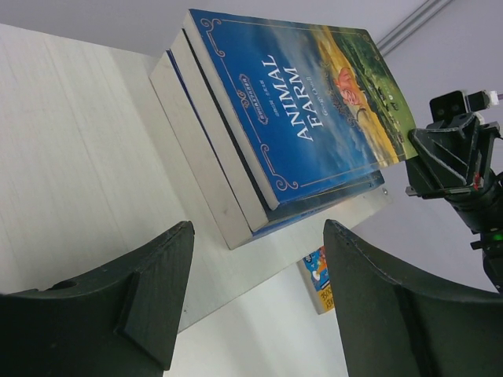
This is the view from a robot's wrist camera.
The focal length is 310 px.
Operator: What's the straight-line gap from fingertip to the blue-spined book at column 311, row 101?
Robot: 0.122 m.
